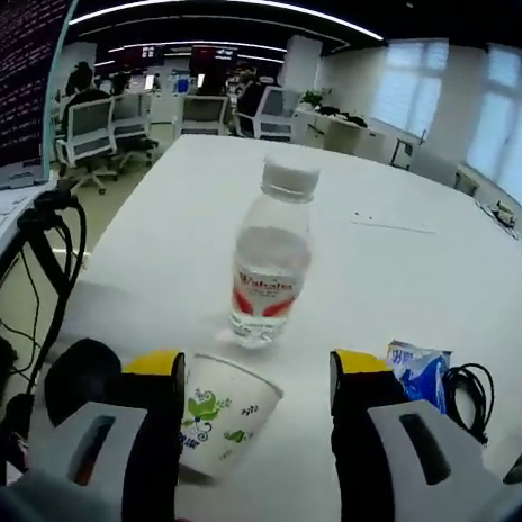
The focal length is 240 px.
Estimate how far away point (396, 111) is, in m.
2.847
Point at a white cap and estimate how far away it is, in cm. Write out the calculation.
Location: (287, 183)
Endpoints: (263, 175), (314, 187)
Span in the image = √((314 - 263)² + (187 - 175)²) = 52 px
True span ≈ 2.9 cm
Depth = focal length × true span / span in the image = 240 × 2.9 / 52 = 13.4 cm
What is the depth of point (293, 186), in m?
0.125
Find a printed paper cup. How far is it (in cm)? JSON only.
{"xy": [232, 401], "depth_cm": 12.5}
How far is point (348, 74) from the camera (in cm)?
397.7
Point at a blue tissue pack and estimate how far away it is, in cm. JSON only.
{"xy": [420, 367], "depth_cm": 17.3}
